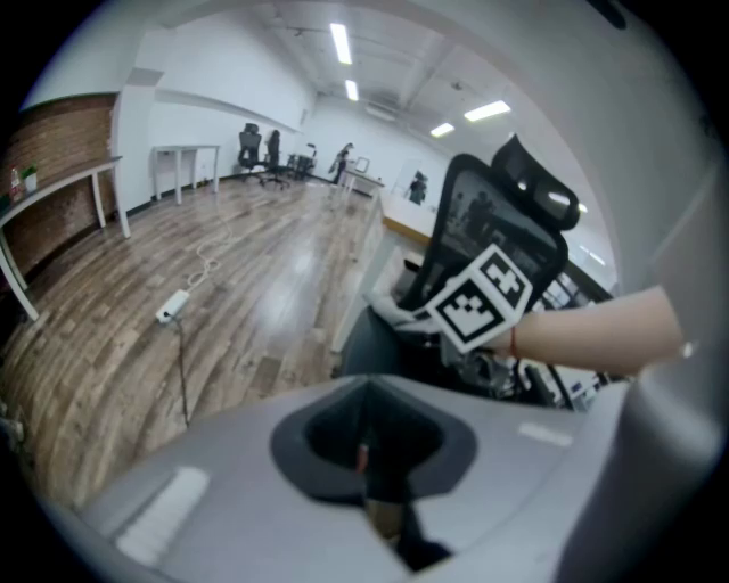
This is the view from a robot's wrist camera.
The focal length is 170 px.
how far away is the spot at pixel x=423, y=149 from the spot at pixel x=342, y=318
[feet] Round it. Roughly 19 ft
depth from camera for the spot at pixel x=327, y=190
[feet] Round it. Roughly 14 ft
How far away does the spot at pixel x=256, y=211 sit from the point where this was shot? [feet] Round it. Roughly 6 ft
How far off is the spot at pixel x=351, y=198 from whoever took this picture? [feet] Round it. Roughly 14 ft
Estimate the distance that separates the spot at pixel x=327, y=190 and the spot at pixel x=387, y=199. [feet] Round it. Roughly 14 ft
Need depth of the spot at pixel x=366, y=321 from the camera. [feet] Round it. Roughly 1 ft
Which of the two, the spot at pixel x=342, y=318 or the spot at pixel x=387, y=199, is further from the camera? The spot at pixel x=342, y=318
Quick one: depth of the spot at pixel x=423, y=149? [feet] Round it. Roughly 14 ft
